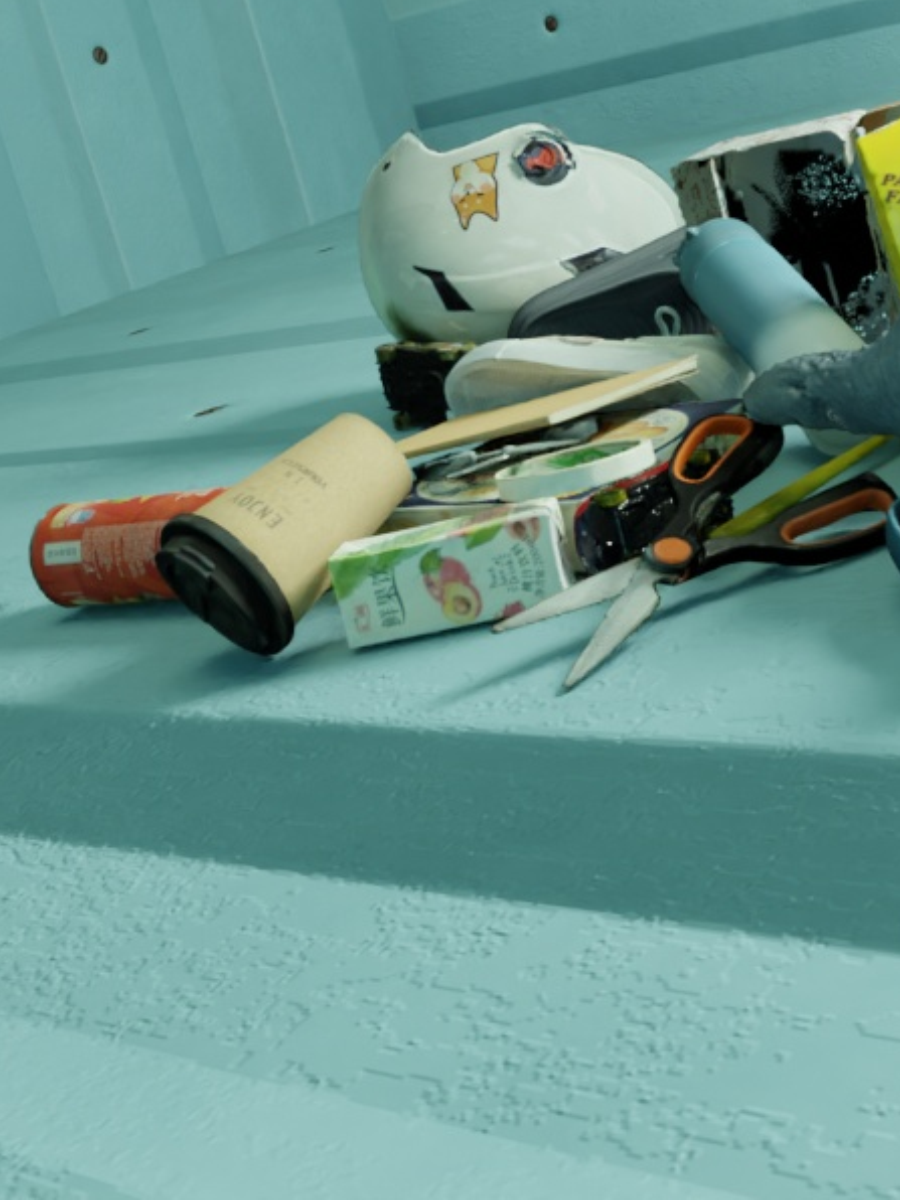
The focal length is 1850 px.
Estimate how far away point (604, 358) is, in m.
1.220
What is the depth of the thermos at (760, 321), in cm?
115.2
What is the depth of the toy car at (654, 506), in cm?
98.8
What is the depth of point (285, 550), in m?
0.970
